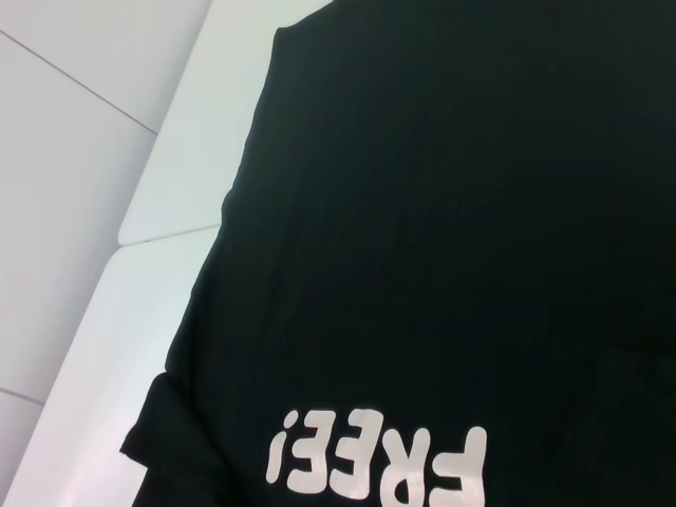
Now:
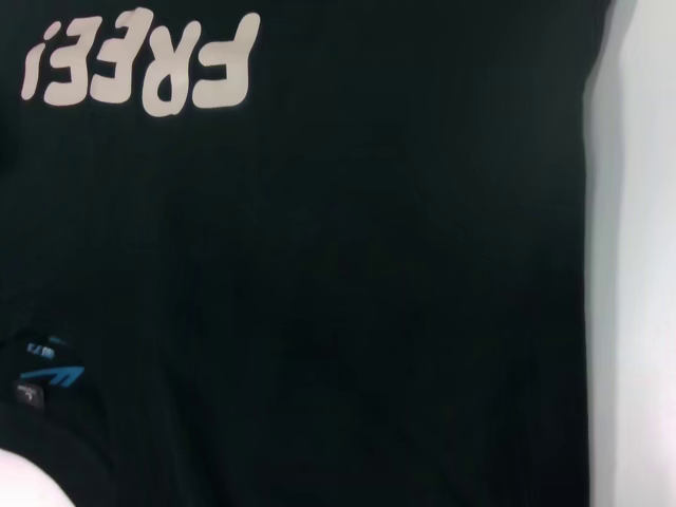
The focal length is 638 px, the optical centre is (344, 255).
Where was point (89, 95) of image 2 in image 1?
[329, 487]
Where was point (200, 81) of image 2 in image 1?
[435, 489]
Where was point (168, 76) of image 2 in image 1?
[404, 481]
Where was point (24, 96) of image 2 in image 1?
[269, 479]
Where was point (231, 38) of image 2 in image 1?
[461, 450]
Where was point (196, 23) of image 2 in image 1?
[425, 431]
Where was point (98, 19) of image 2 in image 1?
[332, 414]
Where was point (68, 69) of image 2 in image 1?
[308, 460]
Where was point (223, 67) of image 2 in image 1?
[457, 479]
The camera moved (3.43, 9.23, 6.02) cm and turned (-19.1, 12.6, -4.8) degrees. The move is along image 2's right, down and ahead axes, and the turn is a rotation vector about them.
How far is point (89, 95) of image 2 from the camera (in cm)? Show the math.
Same point in image 1: (329, 487)
Lens distortion: small
With the camera's turn undone = (329, 487) rotated by (19.1, -12.6, 4.8) degrees = (179, 260)
Disparity in y = 260 - 95 = 165 px
Pixels from centre = 260 - 255 = 5 px
Depth = (focal length × move down - pixels from centre × move ahead) / disparity = (638 × 9.23 - 5 × 6.02) / 165 = (5888.74 - 30.1) / 165 = 5858.64 / 165 = 35.5 cm
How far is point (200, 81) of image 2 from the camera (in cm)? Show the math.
Same point in image 1: (435, 489)
Lens distortion: small
With the camera's turn undone = (435, 489) rotated by (19.1, -12.6, 4.8) degrees = (282, 266)
Disparity in y = 266 - 81 = 185 px
Pixels from centre = 266 - 255 = 11 px
Depth = (focal length × move down - pixels from centre × move ahead) / disparity = (638 × 9.23 - 11 × 6.02) / 185 = (5888.74 - 66.22) / 185 = 5822.52 / 185 = 31.5 cm
